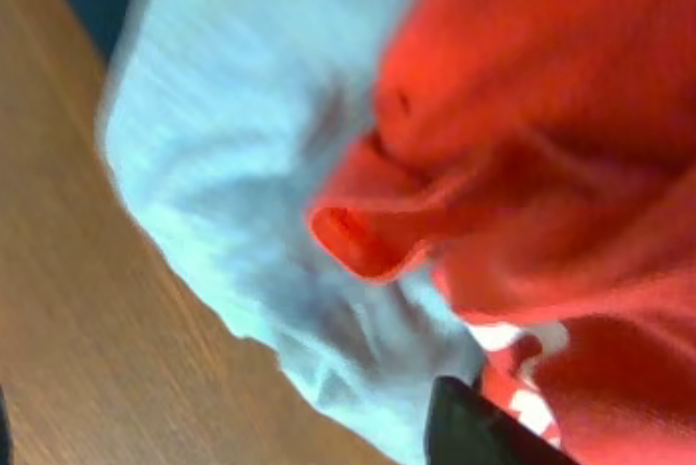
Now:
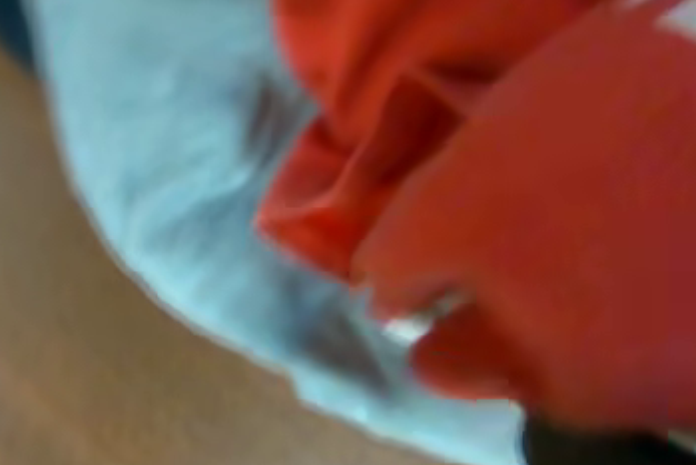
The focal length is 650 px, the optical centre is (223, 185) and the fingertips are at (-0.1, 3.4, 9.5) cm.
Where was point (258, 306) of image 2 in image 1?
[285, 281]
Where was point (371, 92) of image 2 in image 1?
[456, 131]
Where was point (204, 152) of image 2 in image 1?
[268, 134]
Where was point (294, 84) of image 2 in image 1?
[363, 96]
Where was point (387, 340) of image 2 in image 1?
[390, 330]
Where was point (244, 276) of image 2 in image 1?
[276, 252]
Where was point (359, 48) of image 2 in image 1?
[461, 94]
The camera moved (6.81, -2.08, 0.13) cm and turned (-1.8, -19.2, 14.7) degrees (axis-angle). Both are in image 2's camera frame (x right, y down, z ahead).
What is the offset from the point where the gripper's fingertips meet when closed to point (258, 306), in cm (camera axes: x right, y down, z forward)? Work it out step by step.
Same point in image 1: (285, 281)
Lens distortion: small
Corrected for the turn = (285, 281) rotated by (1.8, 19.2, -14.7) degrees = (541, 218)
Shift in x = 541 - 258 = 283 px
Pixels from centre = 541 - 223 = 318 px
Depth = (focal length × move right - pixels from centre × move ahead) / shift = (650 × 6.81 - 318 × 0.13) / 283 = (4426.5 - 41.34) / 283 = 4385.16 / 283 = 15.5 cm
Right of the camera = (x - centre x) × depth / focal length = (258 - 223) × 15.5 / 650 = 0.8 cm
Down from the camera = (y - centre y) × depth / focal length = (306 - 185) × 15.5 / 650 = 2.9 cm
From the fingertips = (right, down, depth) - fingertips = (0.8, 2.9, 15.5) - (-0.1, 3.4, 9.5) = (0.9, -0.5, 6.0) cm
Between the fingers? no
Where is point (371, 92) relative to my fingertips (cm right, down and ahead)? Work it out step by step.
Same point in image 1: (456, 131)
Lens distortion: small
Corrected for the turn = (456, 131) rotated by (1.8, 19.2, -14.7) degrees = (716, -4)
Shift in x = 716 - 371 = 345 px
Pixels from centre = 716 - 223 = 493 px
Depth = (focal length × move right - pixels from centre × move ahead) / shift = (650 × 6.81 - 493 × 0.13) / 345 = (4426.5 - 64.09) / 345 = 4362.41 / 345 = 12.6 cm
Right of the camera = (x - centre x) × depth / focal length = (371 - 223) × 12.6 / 650 = 2.9 cm
Down from the camera = (y - centre y) × depth / focal length = (92 - 185) × 12.6 / 650 = -1.8 cm
From the fingertips = (right, down, depth) - fingertips = (2.9, -1.8, 12.6) - (-0.1, 3.4, 9.5) = (3.0, -5.2, 3.1) cm
Between the fingers? no
